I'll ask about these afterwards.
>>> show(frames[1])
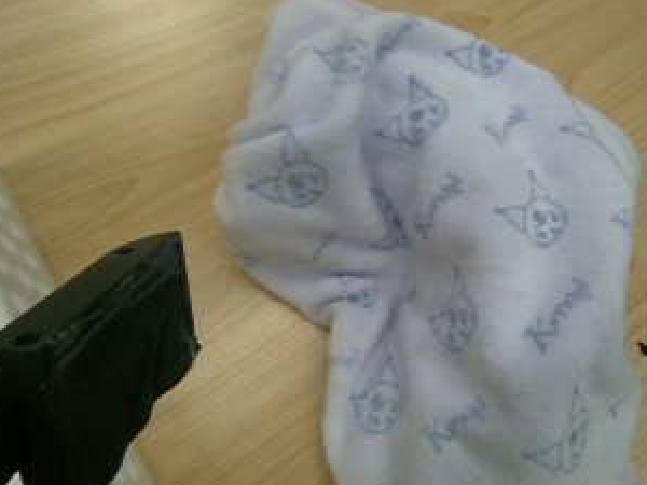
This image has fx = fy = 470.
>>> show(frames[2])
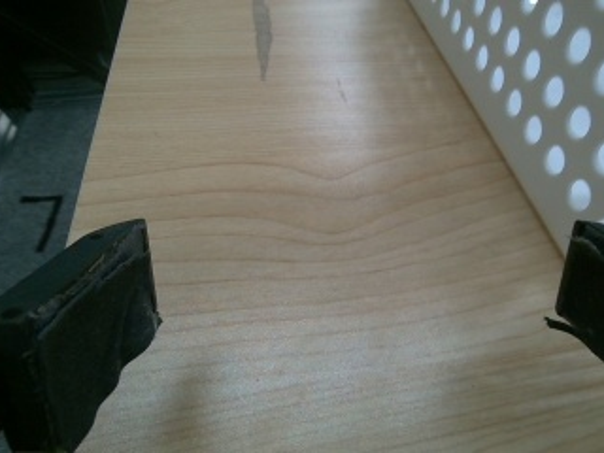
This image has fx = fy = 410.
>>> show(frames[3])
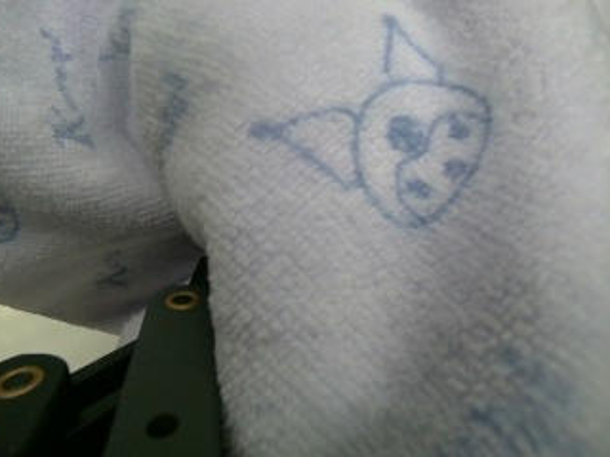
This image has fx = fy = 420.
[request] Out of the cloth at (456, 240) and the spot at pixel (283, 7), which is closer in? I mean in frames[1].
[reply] The cloth at (456, 240)
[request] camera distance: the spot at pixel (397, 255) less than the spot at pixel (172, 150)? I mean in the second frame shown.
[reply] Yes
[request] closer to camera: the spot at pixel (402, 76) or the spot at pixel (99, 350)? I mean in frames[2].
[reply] The spot at pixel (99, 350)
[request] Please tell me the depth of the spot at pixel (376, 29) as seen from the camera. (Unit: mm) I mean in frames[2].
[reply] 222 mm
